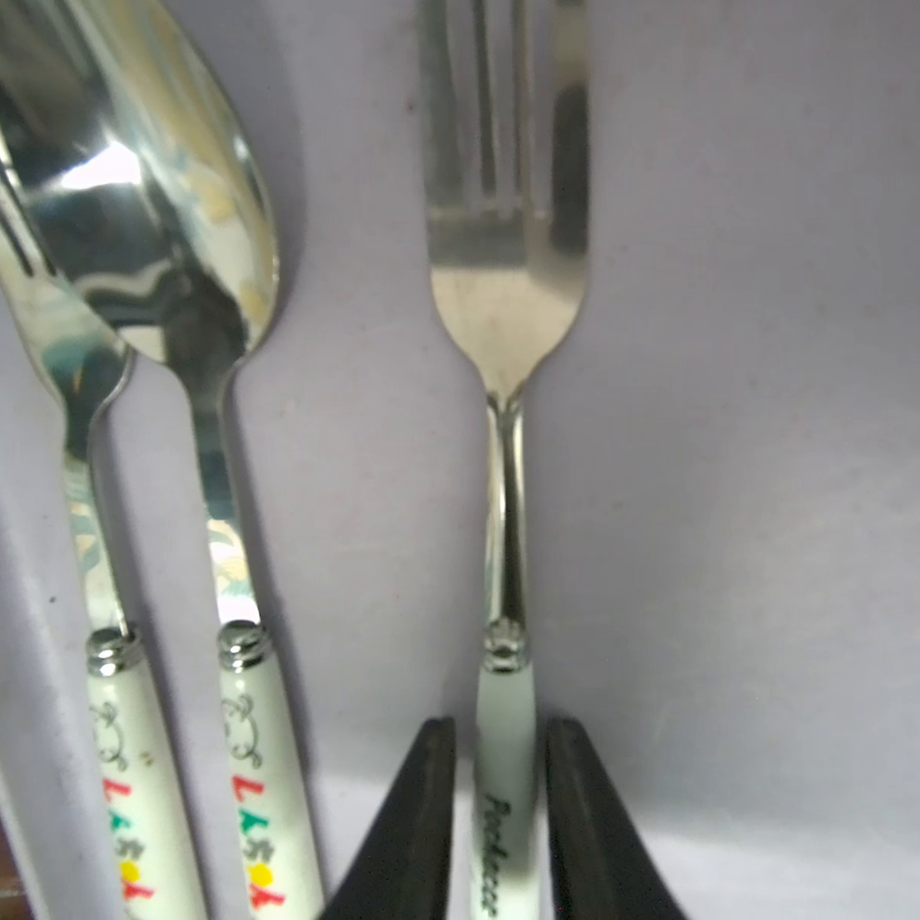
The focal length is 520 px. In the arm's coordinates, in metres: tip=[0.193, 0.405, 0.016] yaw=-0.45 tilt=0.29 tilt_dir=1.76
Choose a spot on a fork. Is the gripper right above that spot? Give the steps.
Fork: at (13, 239)
Spot straight below the gripper: (501, 747)
Error right in the picture ≈ -0.082 m
Error up in the picture ≈ 0.083 m
Picture right, in the arm's axes = (cos(yaw), sin(yaw)) = (cos(-0.45), sin(-0.45)) = (0.900, -0.435)
Picture up, in the arm's axes = (-sin(yaw), cos(yaw)) = (0.435, 0.900)
Move = error right * picture right + error up * picture up = -0.082 * (0.900, -0.435) + 0.083 * (0.435, 0.900) = (-0.038, 0.110) m
Target = tip + move = (0.193, 0.405) + (-0.038, 0.110) = (0.155, 0.515) m
Length of the move = sqrt((-0.038)^2 + 0.110^2) = 0.116 m
Lined up (within 0.02 m)? 0.116 >= 0.02, so no
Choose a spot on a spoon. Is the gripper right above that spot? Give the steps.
Spoon: at (149, 198)
Spot straight below the gripper: (501, 747)
Error right in the picture ≈ -0.048 m
Error up in the picture ≈ 0.086 m
Picture right, in the arm's axes = (cos(yaw), sin(yaw)) = (cos(-0.45), sin(-0.45)) = (0.900, -0.435)
Picture up, in the arm's axes = (-sin(yaw), cos(yaw)) = (0.435, 0.900)
Move = error right * picture right + error up * picture up = -0.048 * (0.900, -0.435) + 0.086 * (0.435, 0.900) = (-0.006, 0.098) m
Target = tip + move = (0.193, 0.405) + (-0.006, 0.098) = (0.187, 0.503) m
Length of the move = sqrt((-0.006)^2 + 0.098^2) = 0.098 m
Lined up (within 0.02 m)? 0.098 >= 0.02, so no
